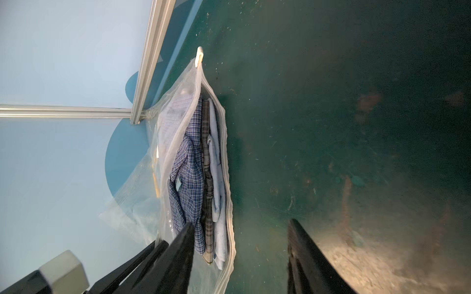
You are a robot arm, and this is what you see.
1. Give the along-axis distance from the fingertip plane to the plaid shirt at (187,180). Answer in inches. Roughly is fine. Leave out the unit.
7
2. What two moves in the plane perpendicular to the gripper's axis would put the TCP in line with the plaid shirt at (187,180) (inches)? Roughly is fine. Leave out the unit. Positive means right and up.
-3, -4
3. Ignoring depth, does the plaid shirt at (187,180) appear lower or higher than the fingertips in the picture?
higher
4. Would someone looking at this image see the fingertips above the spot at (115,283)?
yes
